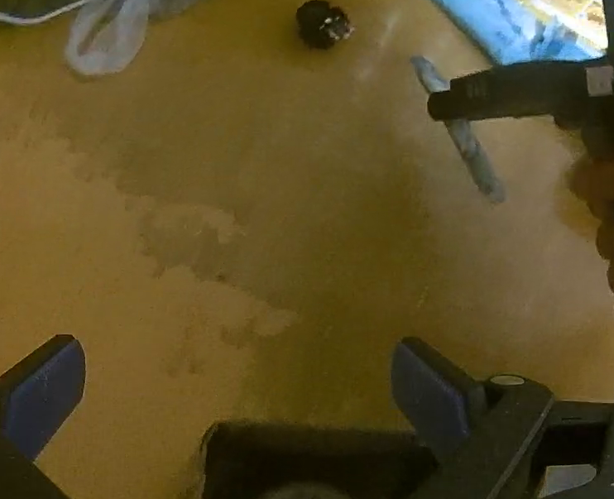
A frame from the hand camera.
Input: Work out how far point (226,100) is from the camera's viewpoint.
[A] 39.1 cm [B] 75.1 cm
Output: A
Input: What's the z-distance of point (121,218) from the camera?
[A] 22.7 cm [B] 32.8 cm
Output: B
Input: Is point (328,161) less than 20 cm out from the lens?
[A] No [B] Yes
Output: A
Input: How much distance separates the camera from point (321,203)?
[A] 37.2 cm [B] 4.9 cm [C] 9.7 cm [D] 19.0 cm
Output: A
